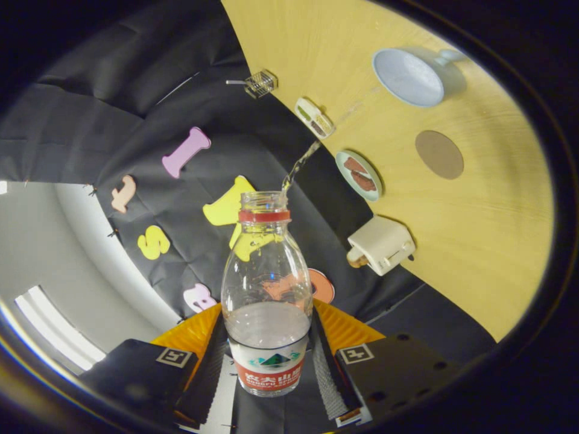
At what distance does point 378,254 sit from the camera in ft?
1.708

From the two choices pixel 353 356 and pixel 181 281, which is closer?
pixel 353 356

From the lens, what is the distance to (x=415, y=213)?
1.356 feet

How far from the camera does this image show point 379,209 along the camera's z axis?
0.679 metres

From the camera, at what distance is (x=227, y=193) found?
2.838 ft

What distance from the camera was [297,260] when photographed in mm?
111

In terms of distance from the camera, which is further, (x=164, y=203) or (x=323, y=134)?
(x=164, y=203)

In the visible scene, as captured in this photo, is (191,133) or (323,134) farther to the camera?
(191,133)

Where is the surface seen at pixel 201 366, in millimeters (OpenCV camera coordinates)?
(-37, 78, 57)

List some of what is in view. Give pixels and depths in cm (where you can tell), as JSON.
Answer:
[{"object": "wooden table", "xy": [476, 241]}, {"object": "small green plate", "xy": [359, 175], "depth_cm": 57.4}, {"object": "little wire basket", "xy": [260, 84]}, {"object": "pale blue cup", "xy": [410, 76]}, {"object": "round brown coaster", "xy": [439, 154]}, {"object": "small white tray", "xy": [314, 117], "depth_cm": 52.6}]

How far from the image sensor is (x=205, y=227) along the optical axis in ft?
3.021

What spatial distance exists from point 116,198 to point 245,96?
1118mm

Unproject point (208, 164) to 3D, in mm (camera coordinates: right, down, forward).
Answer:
(-376, -292, 850)

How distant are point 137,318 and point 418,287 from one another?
1.902 meters

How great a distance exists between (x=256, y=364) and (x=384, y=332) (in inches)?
38.33

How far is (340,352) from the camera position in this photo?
66mm

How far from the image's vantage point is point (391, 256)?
51.8cm

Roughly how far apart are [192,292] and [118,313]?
67.9cm
